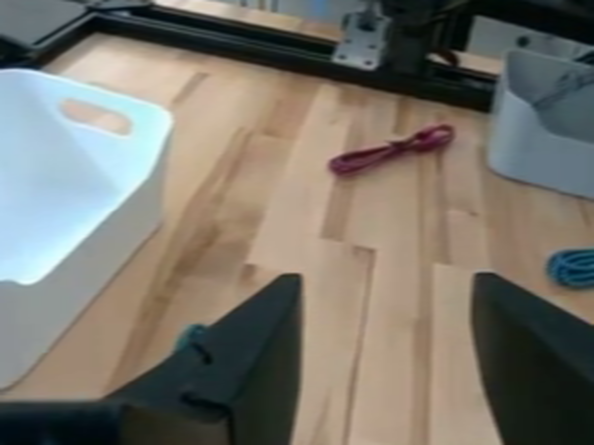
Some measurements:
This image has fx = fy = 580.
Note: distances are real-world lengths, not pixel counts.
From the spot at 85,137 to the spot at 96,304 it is 13cm.
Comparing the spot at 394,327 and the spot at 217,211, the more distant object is the spot at 217,211.
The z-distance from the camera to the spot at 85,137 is 42cm.
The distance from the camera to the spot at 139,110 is 39cm.
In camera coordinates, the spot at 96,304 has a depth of 36cm.
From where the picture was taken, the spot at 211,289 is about 38cm away.
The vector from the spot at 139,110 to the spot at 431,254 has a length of 23cm.
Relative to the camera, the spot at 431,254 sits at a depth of 43cm.
